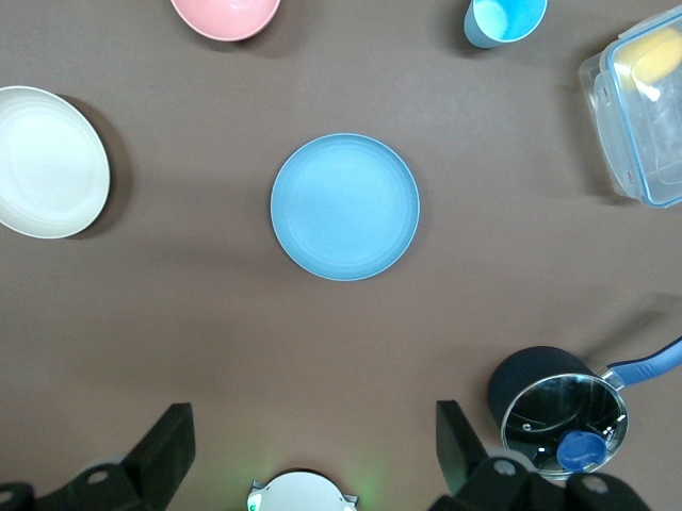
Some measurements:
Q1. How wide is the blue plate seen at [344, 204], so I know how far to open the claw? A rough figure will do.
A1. The breadth of the blue plate seen at [344, 204] is about 8 inches.

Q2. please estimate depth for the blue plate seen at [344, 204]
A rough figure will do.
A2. By my estimate, the blue plate seen at [344, 204] is 22 inches from the camera.

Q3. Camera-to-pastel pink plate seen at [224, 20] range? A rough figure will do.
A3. The distance between the camera and the pastel pink plate seen at [224, 20] comes out to 20 inches.

